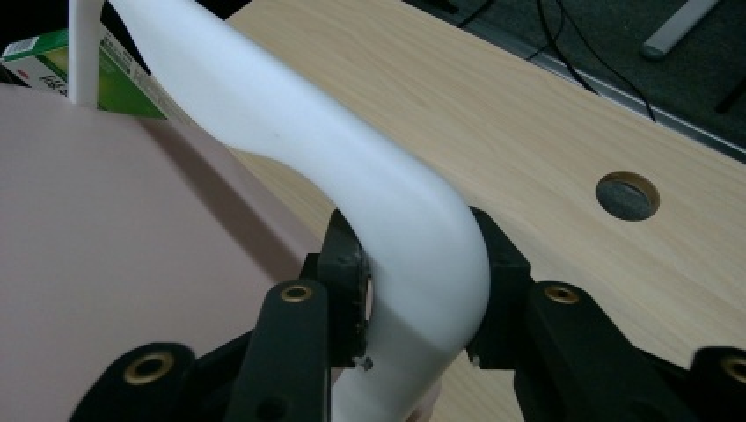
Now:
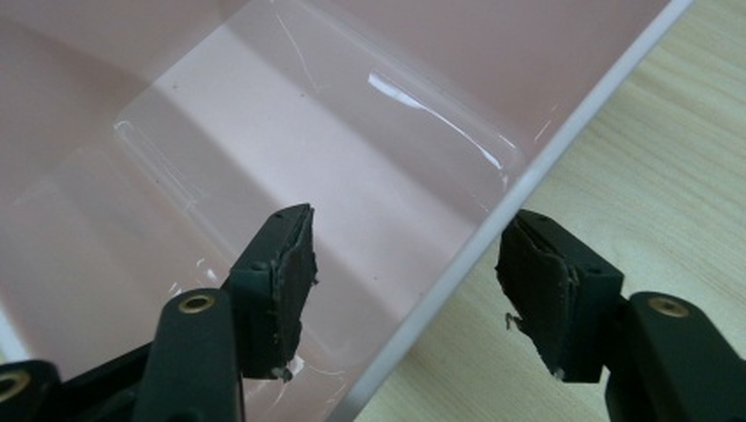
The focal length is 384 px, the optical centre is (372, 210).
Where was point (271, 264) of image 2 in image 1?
on the gripper
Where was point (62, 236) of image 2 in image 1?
out of view
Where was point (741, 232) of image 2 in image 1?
out of view
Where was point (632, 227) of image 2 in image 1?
out of view
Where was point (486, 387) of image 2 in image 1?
out of view
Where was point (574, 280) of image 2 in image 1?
on the gripper
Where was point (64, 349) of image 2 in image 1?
out of view
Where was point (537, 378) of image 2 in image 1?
out of view
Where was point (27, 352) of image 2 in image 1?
out of view
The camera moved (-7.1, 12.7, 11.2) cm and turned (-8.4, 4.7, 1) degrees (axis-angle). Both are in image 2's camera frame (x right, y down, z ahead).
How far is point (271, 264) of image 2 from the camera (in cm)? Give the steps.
In image 1: it moves with the camera, so can't triangulate
Depth ≈ 7.2 cm
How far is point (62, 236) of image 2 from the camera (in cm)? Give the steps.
In image 1: out of view, so can't triangulate
Depth ≈ 21.1 cm
